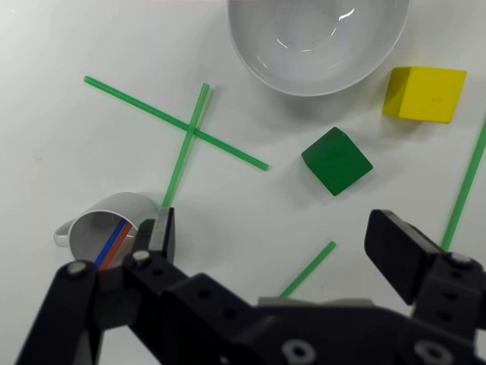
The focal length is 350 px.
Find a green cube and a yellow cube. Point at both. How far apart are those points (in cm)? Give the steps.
Green cube: at (337, 161), depth ≈ 36.9 cm
Yellow cube: at (433, 95), depth ≈ 33.7 cm
Gap across the image ≈ 9.9 cm
Depth gap = 36.9 − 33.7 = 3.2 cm
Straight-line distance = √(gap across the image² + depth gap²) = √(9.9² + 3.2²) = 10.4 cm
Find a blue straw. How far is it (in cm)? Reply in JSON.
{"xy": [111, 241], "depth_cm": 42.9}
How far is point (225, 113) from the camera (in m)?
0.423
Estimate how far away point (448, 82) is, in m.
0.332
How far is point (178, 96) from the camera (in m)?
0.425
